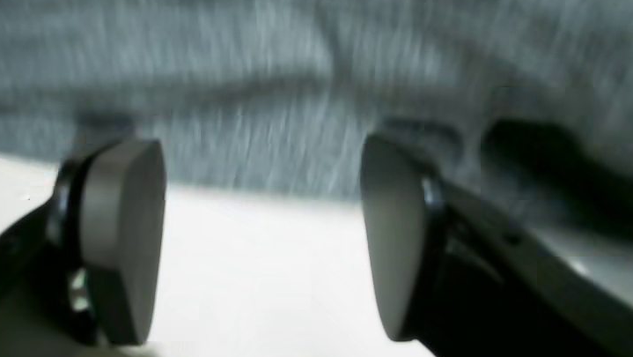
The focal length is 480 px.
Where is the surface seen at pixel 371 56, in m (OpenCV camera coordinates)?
(0.023, -0.052, 0.209)

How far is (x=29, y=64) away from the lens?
12.46 inches

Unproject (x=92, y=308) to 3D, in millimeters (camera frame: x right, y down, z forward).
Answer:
(-39, 23, 80)

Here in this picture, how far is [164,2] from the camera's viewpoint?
10.55 inches

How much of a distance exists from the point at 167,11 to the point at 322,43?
4.06 inches

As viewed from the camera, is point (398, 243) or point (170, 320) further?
point (170, 320)

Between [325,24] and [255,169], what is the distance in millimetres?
76

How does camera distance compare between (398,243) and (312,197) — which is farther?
(312,197)

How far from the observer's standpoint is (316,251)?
223mm

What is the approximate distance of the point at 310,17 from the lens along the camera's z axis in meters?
0.222

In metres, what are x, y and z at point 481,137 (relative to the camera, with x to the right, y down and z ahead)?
(0.064, -0.016, 0.200)

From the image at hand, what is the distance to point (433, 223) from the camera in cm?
8.2

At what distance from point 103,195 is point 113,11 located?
0.837ft

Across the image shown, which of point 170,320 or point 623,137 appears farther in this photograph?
point 170,320

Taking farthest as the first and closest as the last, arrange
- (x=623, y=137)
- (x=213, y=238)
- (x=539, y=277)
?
(x=213, y=238), (x=623, y=137), (x=539, y=277)

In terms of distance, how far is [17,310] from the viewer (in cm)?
6.4

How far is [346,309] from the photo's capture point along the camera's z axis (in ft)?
0.707

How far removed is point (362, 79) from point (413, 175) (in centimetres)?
13.1

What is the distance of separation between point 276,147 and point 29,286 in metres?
0.171

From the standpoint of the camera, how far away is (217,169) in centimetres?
24.8

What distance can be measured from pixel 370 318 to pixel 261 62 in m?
0.126

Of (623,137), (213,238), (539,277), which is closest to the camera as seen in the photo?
(539,277)

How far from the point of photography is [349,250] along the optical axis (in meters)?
0.218
